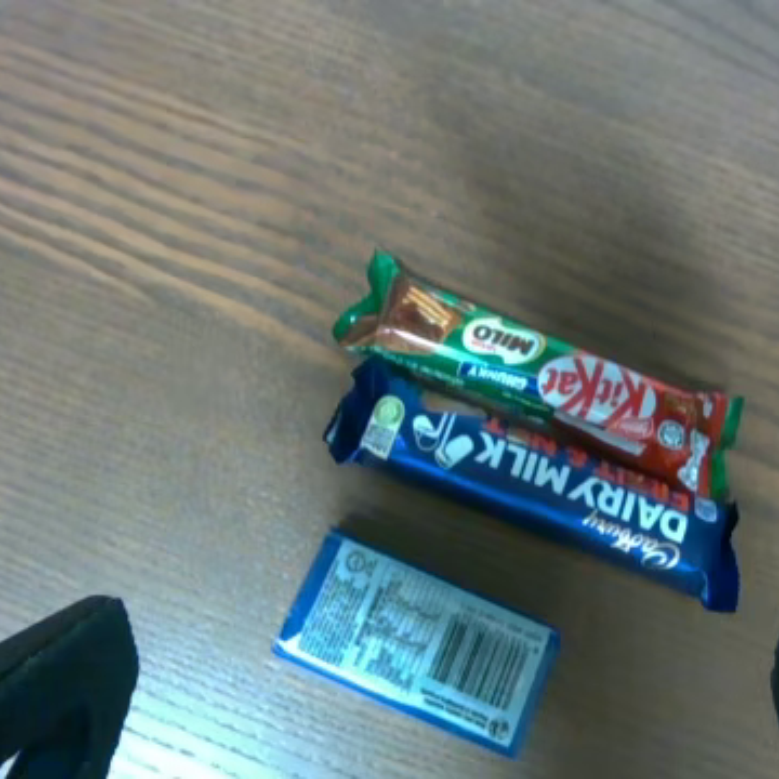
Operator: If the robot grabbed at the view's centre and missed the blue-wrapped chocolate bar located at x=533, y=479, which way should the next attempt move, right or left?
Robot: Right.
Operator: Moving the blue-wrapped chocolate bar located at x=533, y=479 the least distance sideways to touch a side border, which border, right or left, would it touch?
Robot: Right.
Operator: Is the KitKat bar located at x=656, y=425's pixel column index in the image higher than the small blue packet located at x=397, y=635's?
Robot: Yes.
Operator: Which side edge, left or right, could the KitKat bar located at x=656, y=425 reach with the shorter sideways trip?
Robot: Right.
